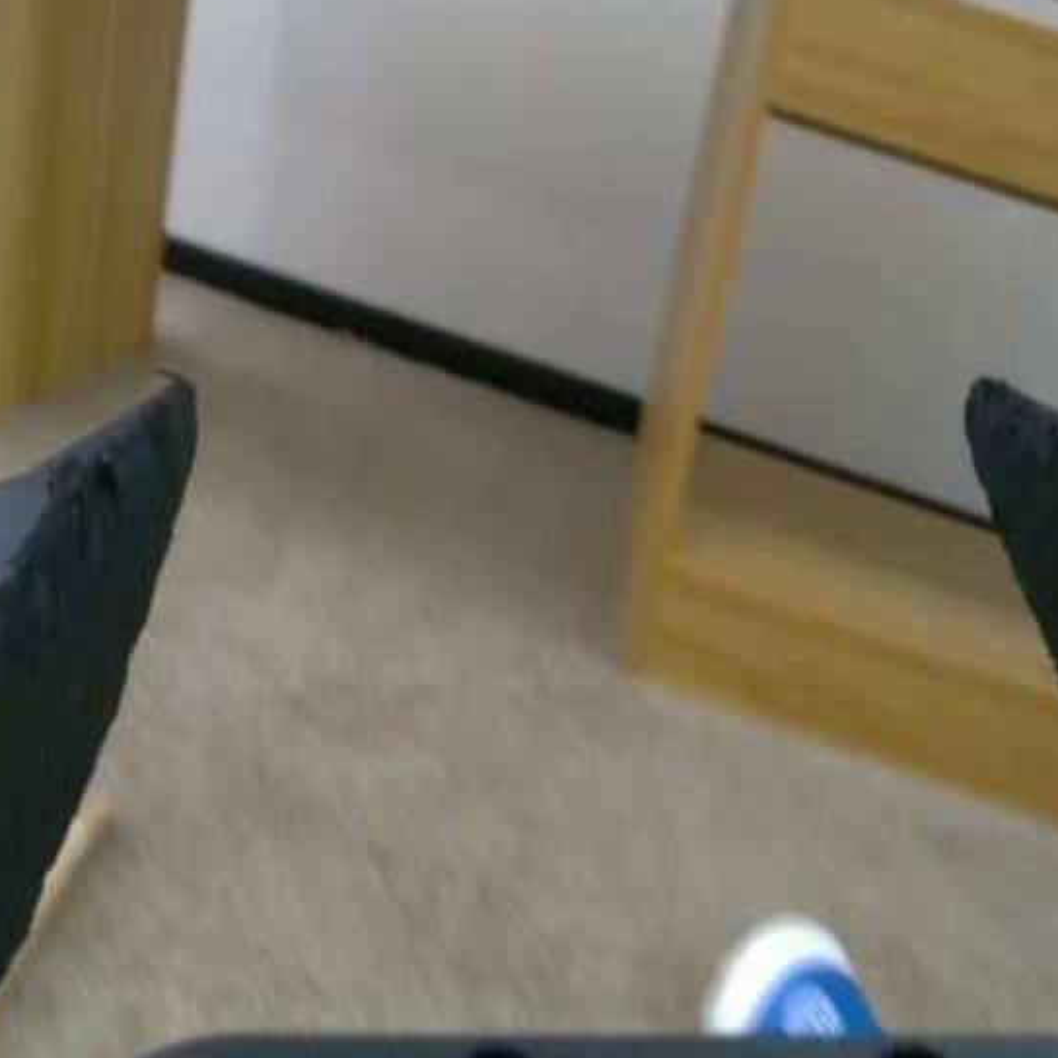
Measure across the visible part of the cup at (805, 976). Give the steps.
Physical span ~ 7.7 cm
Edge pixels: (714, 976), (856, 976)
Apparent span = 856 - 714 = 142 px
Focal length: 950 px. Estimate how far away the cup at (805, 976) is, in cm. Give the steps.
Depth = focal length * physical span / apparent span = 950 * 7.7 / 142 = 51.5 cm
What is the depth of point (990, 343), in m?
1.45
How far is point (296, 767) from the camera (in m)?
0.65
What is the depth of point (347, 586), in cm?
87.1
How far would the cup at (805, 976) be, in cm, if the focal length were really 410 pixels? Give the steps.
Depth = focal length * physical span / apparent span = 410 * 7.7 / 142 = 22.2 cm
